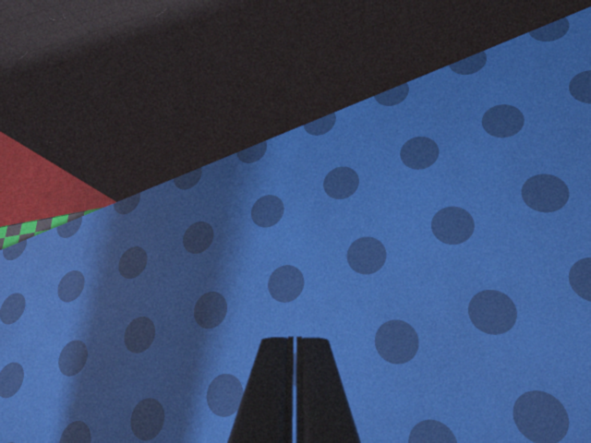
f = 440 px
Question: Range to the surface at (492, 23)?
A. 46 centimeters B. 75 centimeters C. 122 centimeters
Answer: A.

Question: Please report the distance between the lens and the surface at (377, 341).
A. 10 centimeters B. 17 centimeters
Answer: B.

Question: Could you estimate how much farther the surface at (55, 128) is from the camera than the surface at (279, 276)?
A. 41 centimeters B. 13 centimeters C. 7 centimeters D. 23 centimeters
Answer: A.

